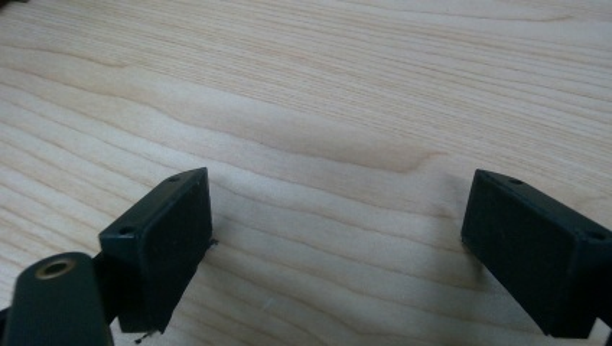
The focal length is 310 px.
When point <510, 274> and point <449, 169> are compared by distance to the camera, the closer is point <510, 274>.
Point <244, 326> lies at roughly 103 mm from the camera.
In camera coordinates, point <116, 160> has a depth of 129 mm.
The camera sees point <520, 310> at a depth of 100 mm.
